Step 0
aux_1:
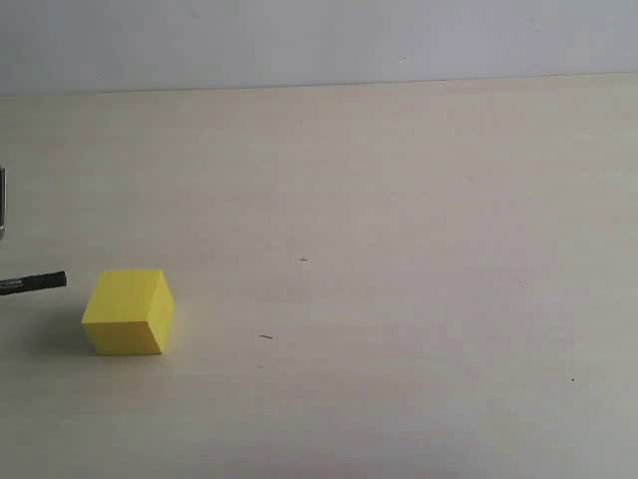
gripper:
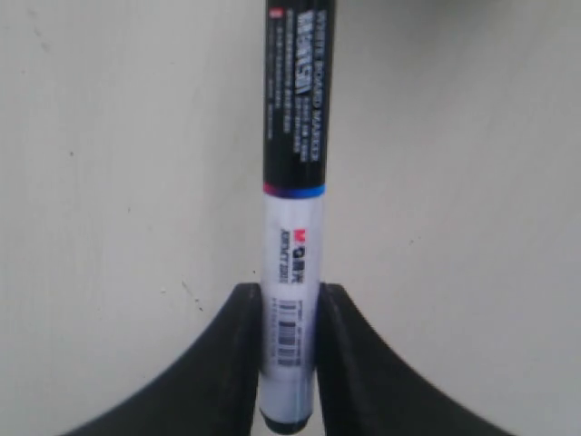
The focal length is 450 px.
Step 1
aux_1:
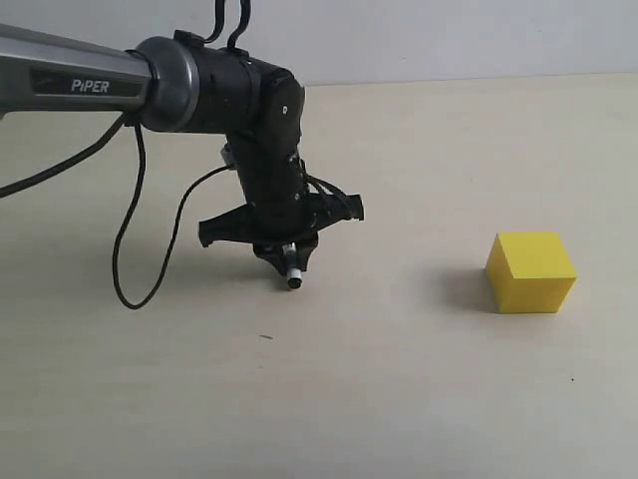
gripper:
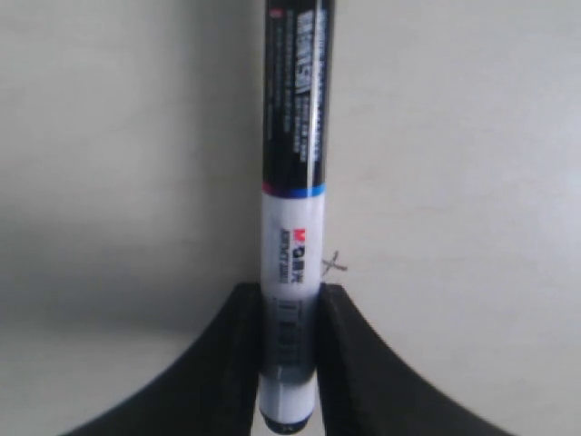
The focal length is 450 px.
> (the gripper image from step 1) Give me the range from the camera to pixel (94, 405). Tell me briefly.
Around 13.2 cm.
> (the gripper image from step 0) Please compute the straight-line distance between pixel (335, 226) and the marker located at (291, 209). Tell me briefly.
It's about 8.7 cm.
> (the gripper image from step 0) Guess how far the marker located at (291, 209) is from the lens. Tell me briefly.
About 9.7 cm.
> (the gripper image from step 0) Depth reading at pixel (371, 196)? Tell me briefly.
About 17.2 cm.
